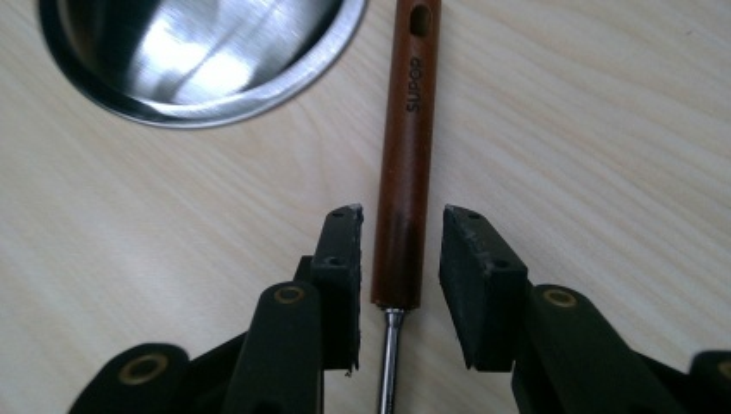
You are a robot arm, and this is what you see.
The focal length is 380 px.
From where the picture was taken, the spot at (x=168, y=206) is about 153mm away.
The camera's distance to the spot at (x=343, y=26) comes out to 161mm.
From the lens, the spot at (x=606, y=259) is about 142mm away.
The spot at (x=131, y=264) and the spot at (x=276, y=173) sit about 68mm from each other.
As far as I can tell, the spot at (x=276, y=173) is 154mm from the camera.
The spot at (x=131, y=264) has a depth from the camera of 149mm.
